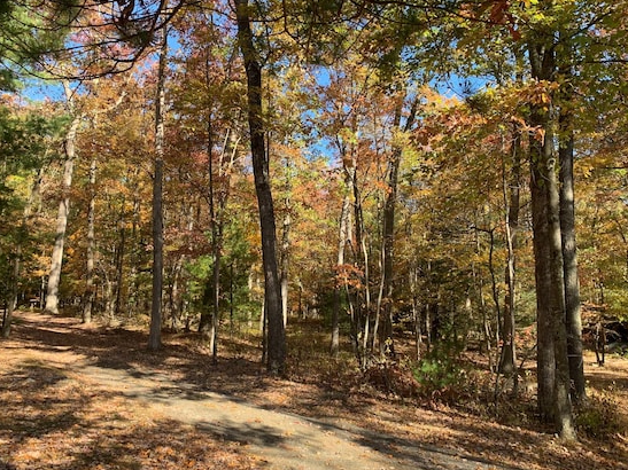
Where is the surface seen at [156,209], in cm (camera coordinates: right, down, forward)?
(-498, -82, 1303)

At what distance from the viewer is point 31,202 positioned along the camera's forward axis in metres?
18.1

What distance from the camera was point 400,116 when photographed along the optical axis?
13171 millimetres

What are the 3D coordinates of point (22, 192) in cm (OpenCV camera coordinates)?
(-1689, -249, 2361)

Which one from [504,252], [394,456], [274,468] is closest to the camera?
[274,468]

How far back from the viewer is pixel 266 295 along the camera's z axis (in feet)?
35.4

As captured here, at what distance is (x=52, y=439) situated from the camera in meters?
4.87

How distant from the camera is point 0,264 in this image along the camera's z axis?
11.3 meters

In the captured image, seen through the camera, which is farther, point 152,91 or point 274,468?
point 152,91

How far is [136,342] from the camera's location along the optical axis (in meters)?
14.9

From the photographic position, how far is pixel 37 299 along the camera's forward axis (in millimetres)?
40045

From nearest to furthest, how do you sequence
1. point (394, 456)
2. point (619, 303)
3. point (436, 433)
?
point (394, 456) < point (436, 433) < point (619, 303)

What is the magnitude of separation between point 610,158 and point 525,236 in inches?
182

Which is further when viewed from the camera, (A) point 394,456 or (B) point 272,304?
(B) point 272,304

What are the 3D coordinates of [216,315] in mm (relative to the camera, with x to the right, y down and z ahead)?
(-2643, 2184, 11132)

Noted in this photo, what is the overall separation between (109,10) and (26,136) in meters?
7.91

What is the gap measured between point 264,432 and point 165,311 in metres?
23.7

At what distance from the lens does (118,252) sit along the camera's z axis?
75.5 feet

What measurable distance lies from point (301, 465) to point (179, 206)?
877 inches

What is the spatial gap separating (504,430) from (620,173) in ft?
31.6

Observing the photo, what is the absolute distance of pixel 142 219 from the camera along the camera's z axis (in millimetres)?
20865

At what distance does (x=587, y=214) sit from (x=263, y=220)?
17.7m
